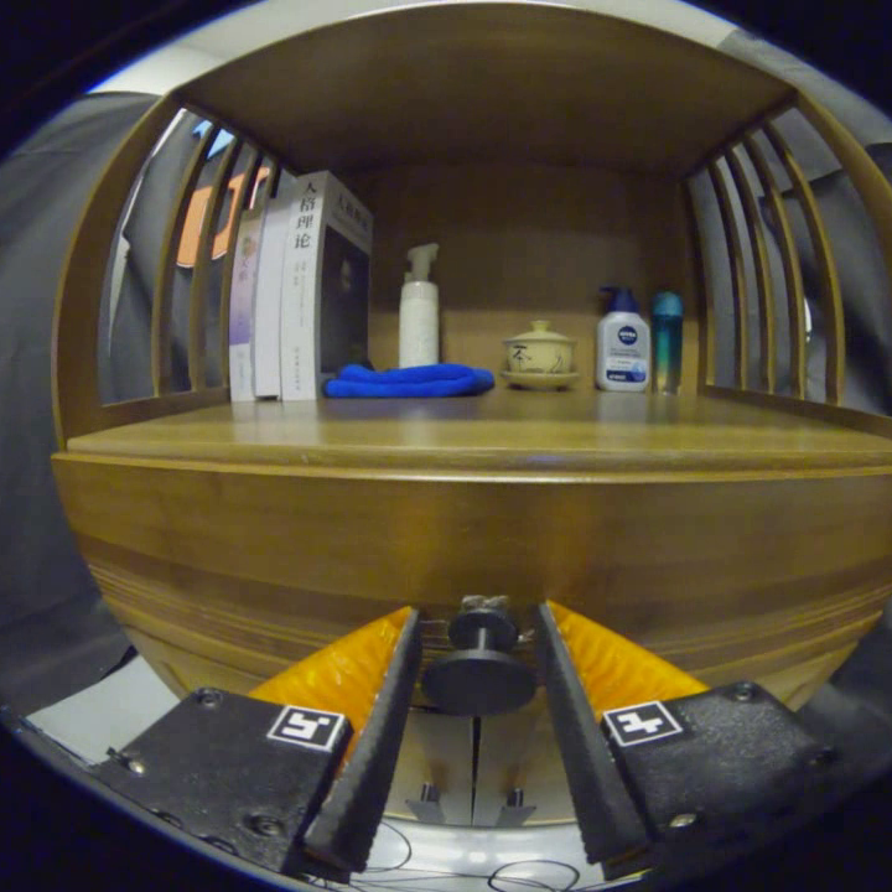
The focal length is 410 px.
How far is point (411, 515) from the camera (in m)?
0.139
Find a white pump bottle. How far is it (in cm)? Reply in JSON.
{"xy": [419, 310], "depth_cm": 46.6}
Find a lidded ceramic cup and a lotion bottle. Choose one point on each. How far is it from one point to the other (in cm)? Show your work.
Lidded ceramic cup: at (539, 353), depth: about 46.7 cm
Lotion bottle: at (625, 345), depth: about 47.2 cm
Offset across the image: about 11.5 cm
Depth offset = 47.2 - 46.7 = 0.5 cm
Straight-line distance = sqrt(offset across the image^2 + depth offset^2) = sqrt(11.5^2 + 0.5^2) = 11.5 cm
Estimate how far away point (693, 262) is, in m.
0.443
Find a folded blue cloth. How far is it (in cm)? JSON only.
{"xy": [408, 380], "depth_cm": 40.8}
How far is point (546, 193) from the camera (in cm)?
44.6
